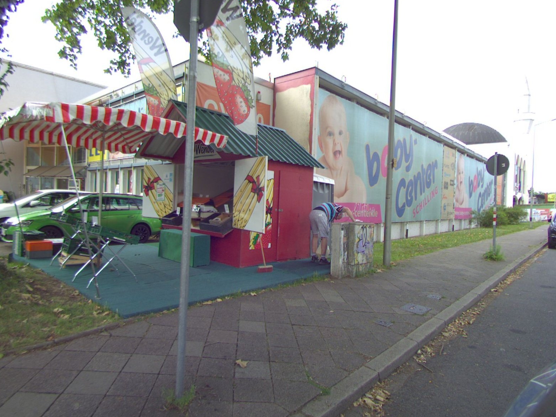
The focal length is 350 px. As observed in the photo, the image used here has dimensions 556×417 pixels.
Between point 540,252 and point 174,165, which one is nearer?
point 174,165

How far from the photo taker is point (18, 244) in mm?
6651

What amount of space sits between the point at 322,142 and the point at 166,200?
30.7ft

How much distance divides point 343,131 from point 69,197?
1213 centimetres

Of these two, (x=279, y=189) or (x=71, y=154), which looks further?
(x=279, y=189)

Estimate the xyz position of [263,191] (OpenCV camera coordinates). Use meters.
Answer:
(-0.29, -0.31, 6.63)

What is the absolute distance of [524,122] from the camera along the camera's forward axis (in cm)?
7263

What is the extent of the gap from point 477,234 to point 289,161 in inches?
608

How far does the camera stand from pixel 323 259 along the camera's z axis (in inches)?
291

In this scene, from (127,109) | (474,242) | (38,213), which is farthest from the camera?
(474,242)

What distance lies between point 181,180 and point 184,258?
2.44m

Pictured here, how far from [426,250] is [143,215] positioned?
350 inches

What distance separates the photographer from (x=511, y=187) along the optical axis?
57.6 m

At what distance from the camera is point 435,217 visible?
93.3ft

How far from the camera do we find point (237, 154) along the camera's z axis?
6.70 meters

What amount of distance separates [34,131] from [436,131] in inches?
1041

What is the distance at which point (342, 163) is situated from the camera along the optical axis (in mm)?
17270

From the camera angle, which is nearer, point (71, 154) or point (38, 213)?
point (71, 154)

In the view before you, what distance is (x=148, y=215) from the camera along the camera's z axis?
8.45 meters

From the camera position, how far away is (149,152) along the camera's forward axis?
7.74 metres

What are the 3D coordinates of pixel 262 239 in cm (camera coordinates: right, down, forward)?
(-32, 58, 699)

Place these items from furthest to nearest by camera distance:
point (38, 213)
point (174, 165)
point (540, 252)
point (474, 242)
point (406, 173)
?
point (406, 173), point (474, 242), point (540, 252), point (38, 213), point (174, 165)

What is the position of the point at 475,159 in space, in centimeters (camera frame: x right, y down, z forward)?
(2002, -484, 3735)
